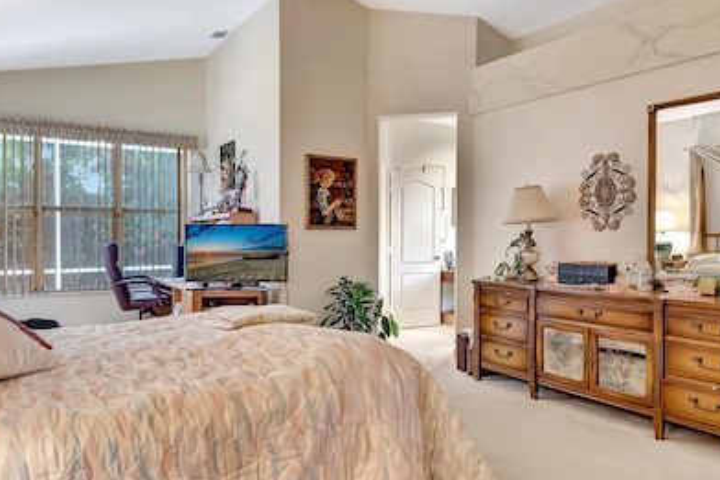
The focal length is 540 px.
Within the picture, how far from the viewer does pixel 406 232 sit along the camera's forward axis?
682 centimetres

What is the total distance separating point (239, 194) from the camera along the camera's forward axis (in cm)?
543

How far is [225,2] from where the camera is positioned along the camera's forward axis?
4.77 meters

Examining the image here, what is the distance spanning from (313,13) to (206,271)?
2.51 metres

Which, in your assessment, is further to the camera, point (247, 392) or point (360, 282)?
point (360, 282)

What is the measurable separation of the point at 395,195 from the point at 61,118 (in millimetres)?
3843

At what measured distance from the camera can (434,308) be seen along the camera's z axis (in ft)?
23.3

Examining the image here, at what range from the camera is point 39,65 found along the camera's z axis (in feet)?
17.6

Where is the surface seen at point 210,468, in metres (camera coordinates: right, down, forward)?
(-0.45, 0.68, 1.59)

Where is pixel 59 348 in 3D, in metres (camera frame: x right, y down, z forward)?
(-1.22, 0.44, 2.14)

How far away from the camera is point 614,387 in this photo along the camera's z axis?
11.5 feet

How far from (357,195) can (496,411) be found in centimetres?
239

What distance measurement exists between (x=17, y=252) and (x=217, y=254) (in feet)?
7.76

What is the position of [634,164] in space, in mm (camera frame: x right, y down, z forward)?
(1892, -520, 3879)

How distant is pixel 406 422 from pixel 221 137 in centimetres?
478

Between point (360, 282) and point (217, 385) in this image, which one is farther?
point (360, 282)

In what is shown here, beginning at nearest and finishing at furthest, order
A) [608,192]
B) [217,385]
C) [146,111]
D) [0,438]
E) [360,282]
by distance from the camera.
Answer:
[0,438] < [217,385] < [608,192] < [360,282] < [146,111]

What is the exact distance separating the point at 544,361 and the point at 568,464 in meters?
1.13

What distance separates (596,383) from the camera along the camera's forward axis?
3.59 m

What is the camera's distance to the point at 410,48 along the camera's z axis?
5.25 meters

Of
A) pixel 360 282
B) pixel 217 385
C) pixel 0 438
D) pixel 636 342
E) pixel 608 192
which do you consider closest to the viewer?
pixel 0 438

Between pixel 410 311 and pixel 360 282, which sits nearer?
pixel 360 282

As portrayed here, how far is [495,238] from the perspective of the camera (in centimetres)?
485
